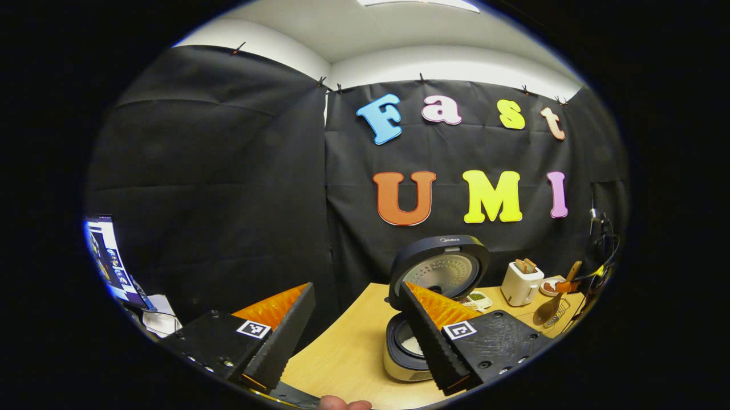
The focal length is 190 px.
Query: For this photo, is the spot at pixel column 224, row 131 or the spot at pixel column 382, row 262 closer to the camera?
Result: The spot at pixel column 224, row 131.
Query: The spot at pixel column 516, row 163 and the spot at pixel column 336, row 286: which of them is farther from the lens?
Result: The spot at pixel column 336, row 286.
Query: From where this photo was taken, how far away is the spot at pixel column 435, row 212? [centimeters]
Result: 82.1 cm.
Query: Is it the spot at pixel column 470, row 115 or the spot at pixel column 376, row 313 that's farther from the camera?
Result: The spot at pixel column 470, row 115.
Query: How far from the spot at pixel column 382, row 262 is the spot at pixel column 435, row 212? [centimeters]
Result: 38.7 cm.
